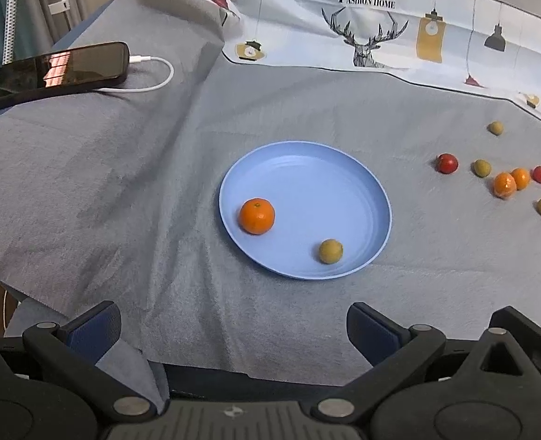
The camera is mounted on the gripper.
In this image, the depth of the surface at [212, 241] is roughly 36 centimeters.
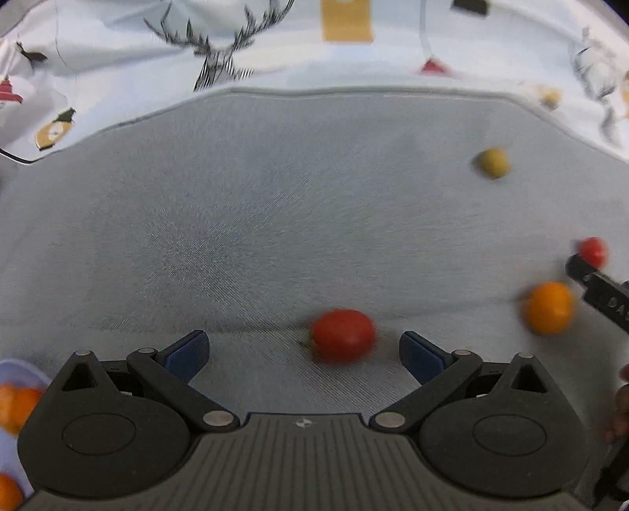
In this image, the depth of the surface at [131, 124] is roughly 23 centimeters.
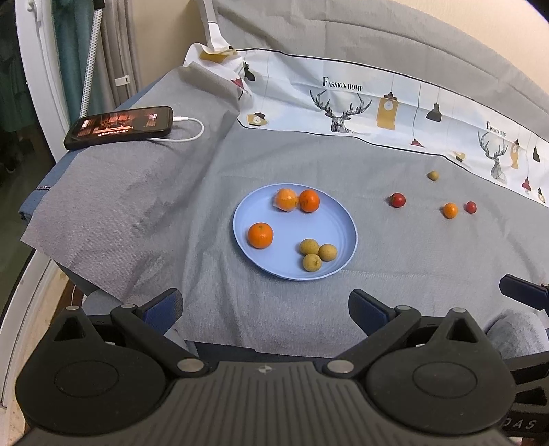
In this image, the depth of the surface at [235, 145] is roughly 56 centimeters.
